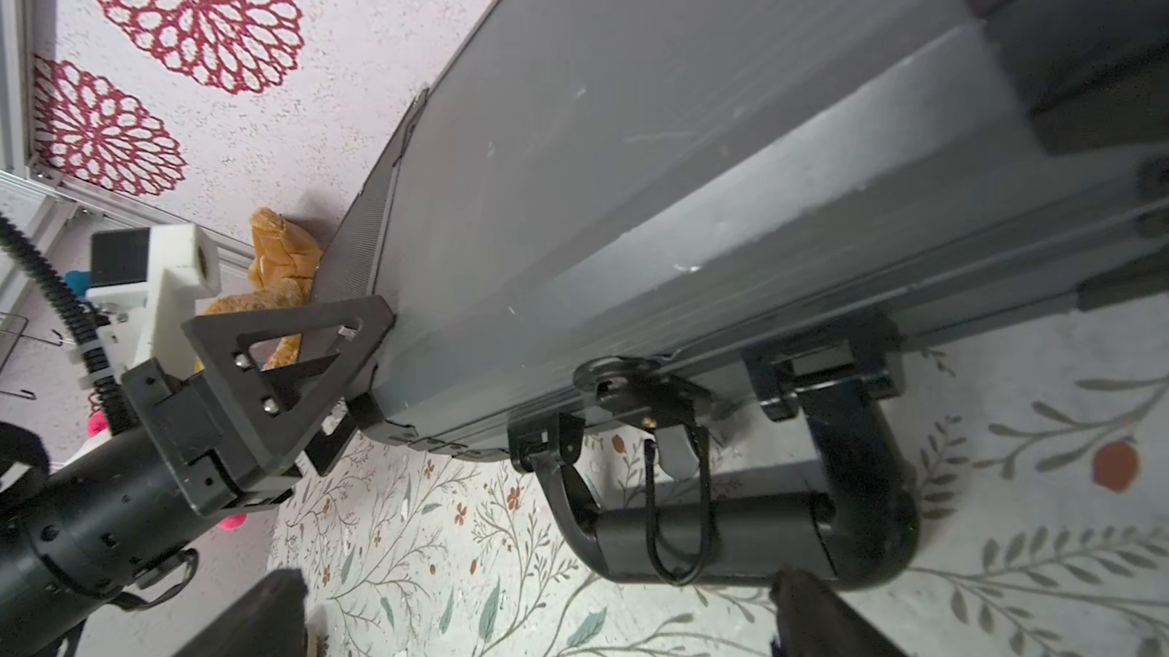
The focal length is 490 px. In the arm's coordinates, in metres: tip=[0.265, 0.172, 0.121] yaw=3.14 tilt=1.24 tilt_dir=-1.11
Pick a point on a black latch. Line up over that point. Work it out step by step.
Black latch: pixel (642, 395)
Spot straight below the gripper: (818, 619)
Gap right in the picture ≈ -0.014 m
Gap up in the picture ≈ 0.060 m
Picture right, in the arm's axes = (cos(yaw), sin(yaw)) = (cos(3.14), sin(3.14)) = (-1.000, 0.002)
Picture up, in the arm's axes = (-sin(yaw), cos(yaw)) = (-0.002, -1.000)
Move = gap right · picture right + gap up · picture up = -0.014 · (-1.000, 0.002) + 0.060 · (-0.002, -1.000) = (0.014, -0.060) m
New position = tip + move = (0.265, 0.172) + (0.014, -0.060) = (0.279, 0.112) m
Length of the move = √(0.014² + (-0.060)²) = 0.062 m
Lined up before the move (within 0.02 m)? 0.062 ≥ 0.02, so no
